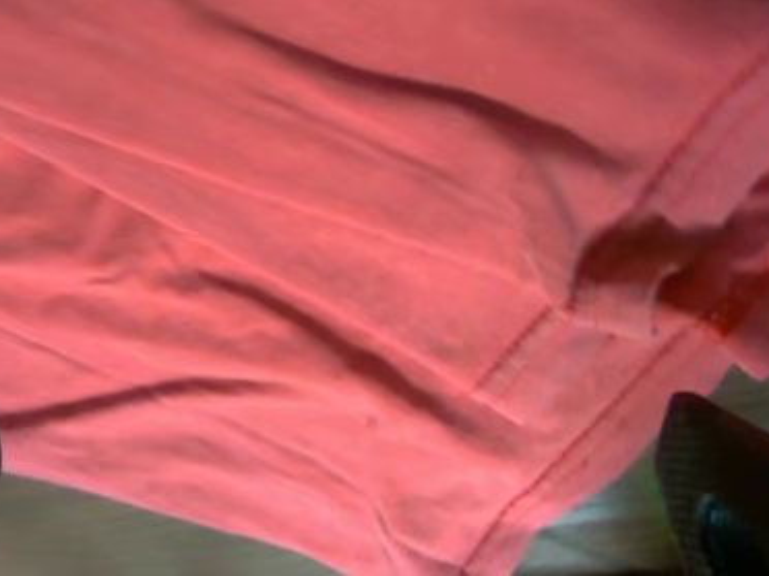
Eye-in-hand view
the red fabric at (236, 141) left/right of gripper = left
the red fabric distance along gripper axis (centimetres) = 10.1
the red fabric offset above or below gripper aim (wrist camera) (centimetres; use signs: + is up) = 1.0
